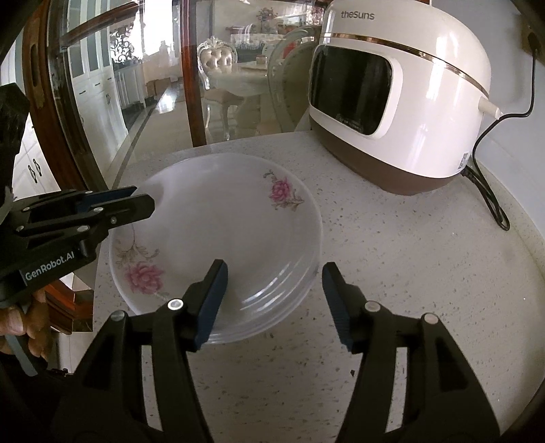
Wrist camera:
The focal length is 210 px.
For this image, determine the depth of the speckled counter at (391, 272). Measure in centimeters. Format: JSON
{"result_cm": 15.0}
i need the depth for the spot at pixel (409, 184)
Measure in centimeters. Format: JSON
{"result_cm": 18.9}
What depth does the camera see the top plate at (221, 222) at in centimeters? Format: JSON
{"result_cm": 16.3}
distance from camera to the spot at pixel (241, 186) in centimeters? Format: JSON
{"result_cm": 16.7}
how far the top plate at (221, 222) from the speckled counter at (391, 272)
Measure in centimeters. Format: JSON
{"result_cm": 14.5}
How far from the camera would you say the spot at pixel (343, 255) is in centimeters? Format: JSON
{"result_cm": 16.4}
